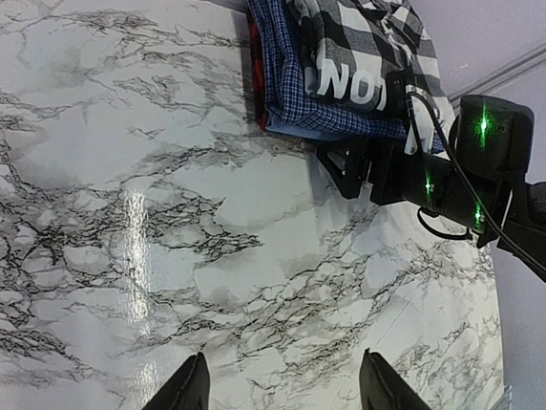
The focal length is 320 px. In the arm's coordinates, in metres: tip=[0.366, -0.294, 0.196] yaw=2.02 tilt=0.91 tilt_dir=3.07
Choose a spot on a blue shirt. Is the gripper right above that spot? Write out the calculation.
Blue shirt: pixel (281, 82)
Where the gripper would land: (165, 330)
Gap right in the picture ≈ 0.074 m
Gap up in the picture ≈ 0.224 m
Picture right, in the arm's axes = (cos(yaw), sin(yaw)) = (cos(2.02), sin(2.02)) = (-0.434, 0.901)
Picture up, in the arm's axes = (-sin(yaw), cos(yaw)) = (-0.901, -0.434)
Move = gap right · picture right + gap up · picture up = 0.074 · (-0.434, 0.901) + 0.224 · (-0.901, -0.434) = (-0.234, -0.031) m
New position = tip + move = (0.366, -0.294) + (-0.234, -0.031) = (0.132, -0.325) m
Distance to move = √((-0.234)² + (-0.031)²) = 0.236 m
Lined up (within 0.02 m)? 0.236 ≥ 0.02, so no
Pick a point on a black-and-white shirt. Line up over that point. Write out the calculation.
Black-and-white shirt: pixel (352, 34)
Where the gripper would land: (165, 330)
Gap right in the picture ≈ 0.136 m
Gap up in the picture ≈ 0.289 m
Picture right, in the arm's axes = (cos(yaw), sin(yaw)) = (cos(2.02), sin(2.02)) = (-0.434, 0.901)
Picture up, in the arm's axes = (-sin(yaw), cos(yaw)) = (-0.901, -0.434)
Move = gap right · picture right + gap up · picture up = 0.136 · (-0.434, 0.901) + 0.289 · (-0.901, -0.434) = (-0.319, -0.003) m
New position = tip + move = (0.366, -0.294) + (-0.319, -0.003) = (0.047, -0.297) m
Distance to move = √((-0.319)² + (-0.003)²) = 0.319 m
Lined up before the move (within 0.02 m)? 0.319 ≥ 0.02, so no
